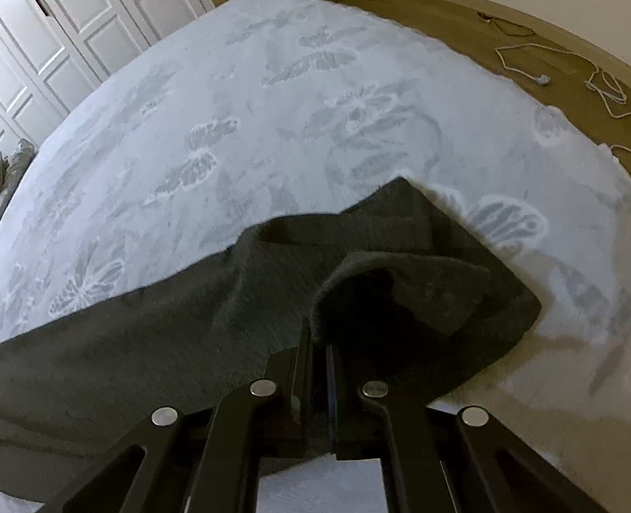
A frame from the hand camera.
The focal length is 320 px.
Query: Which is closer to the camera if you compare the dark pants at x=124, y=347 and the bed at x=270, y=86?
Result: The dark pants
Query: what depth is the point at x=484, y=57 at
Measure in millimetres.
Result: 905 millimetres
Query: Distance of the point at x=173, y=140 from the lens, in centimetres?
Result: 34 centimetres
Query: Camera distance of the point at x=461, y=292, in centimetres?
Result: 11 centimetres
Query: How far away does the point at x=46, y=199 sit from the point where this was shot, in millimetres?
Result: 504 millimetres
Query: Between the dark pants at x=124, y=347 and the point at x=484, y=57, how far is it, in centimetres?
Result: 131 centimetres
